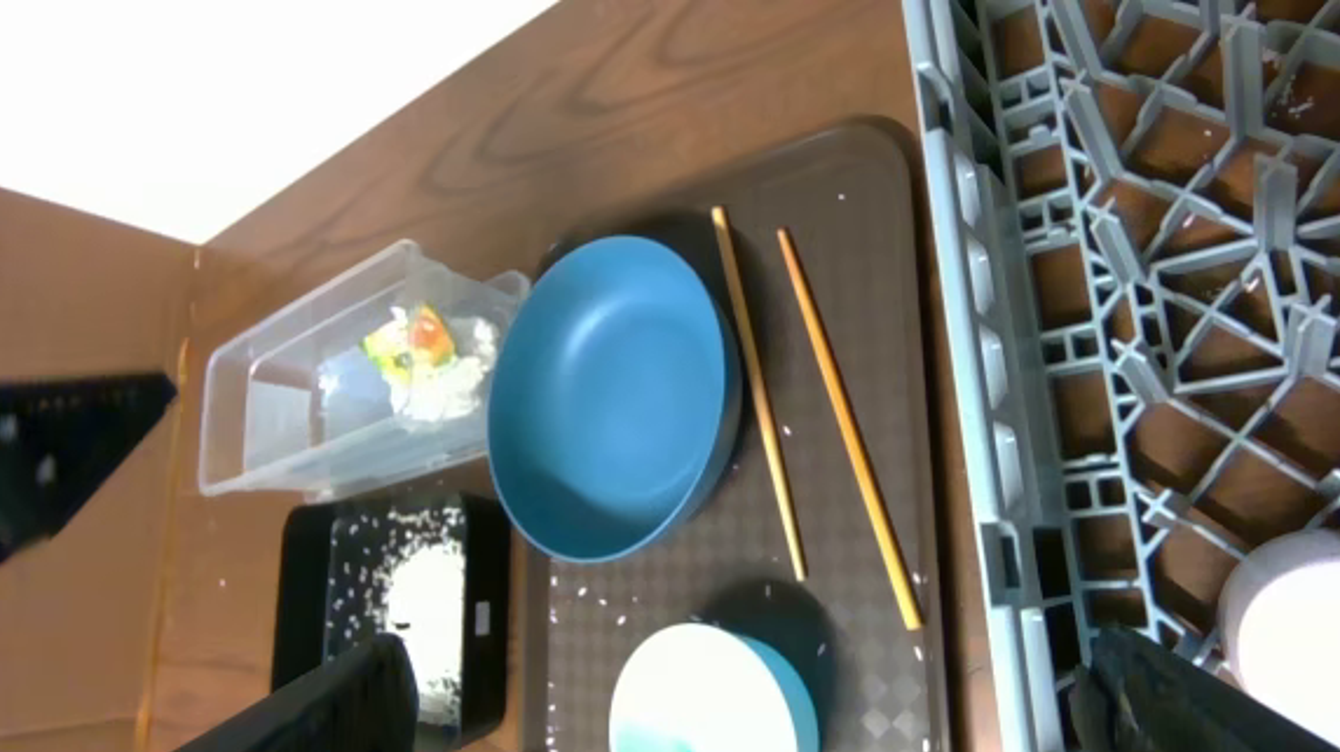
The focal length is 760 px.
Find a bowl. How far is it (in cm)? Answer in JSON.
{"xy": [614, 397], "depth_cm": 51.6}
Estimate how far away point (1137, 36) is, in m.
0.357
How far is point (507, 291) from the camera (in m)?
0.594
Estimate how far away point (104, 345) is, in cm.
91.2
